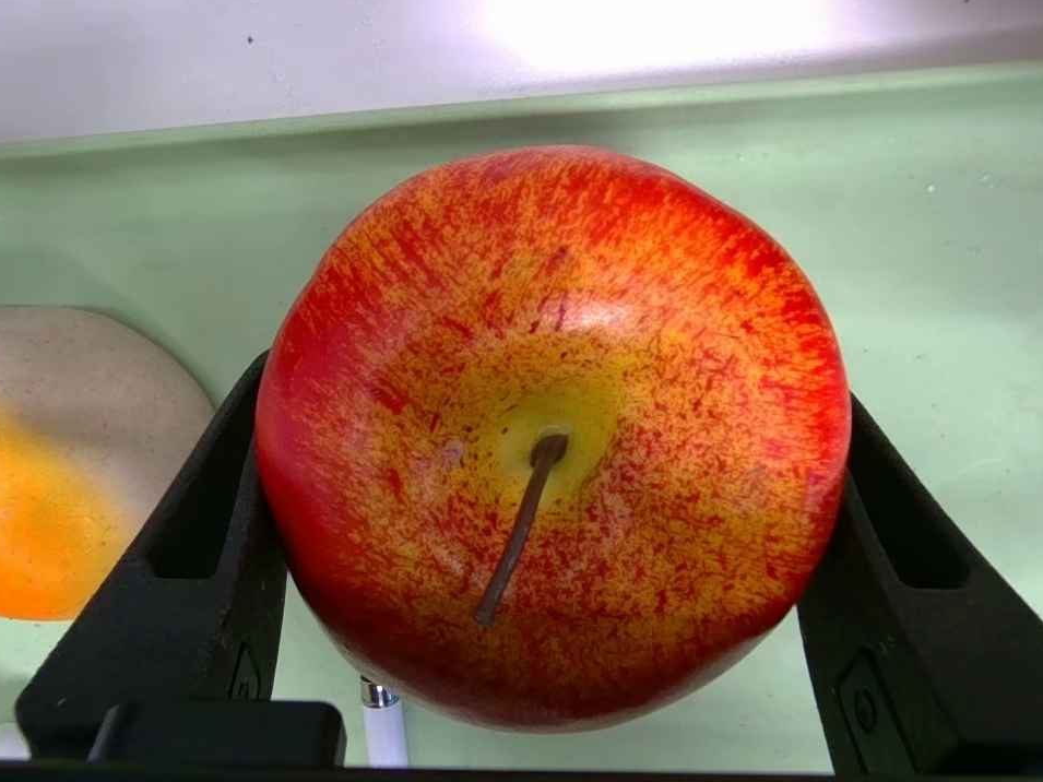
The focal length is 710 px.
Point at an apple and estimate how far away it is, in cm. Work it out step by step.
Position in the image: (554, 406)
Edges: (416, 700), (685, 181)
Apparent span = √((685 - 416)² + (700 - 181)²) = 585 px
Physical span ≈ 6.5 cm
Distance = focal length × physical span / apparent span = 710 × 6.5 / 585 = 7.9 cm
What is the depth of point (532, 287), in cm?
7.0
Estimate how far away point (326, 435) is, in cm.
7.5
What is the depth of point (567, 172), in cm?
7.3
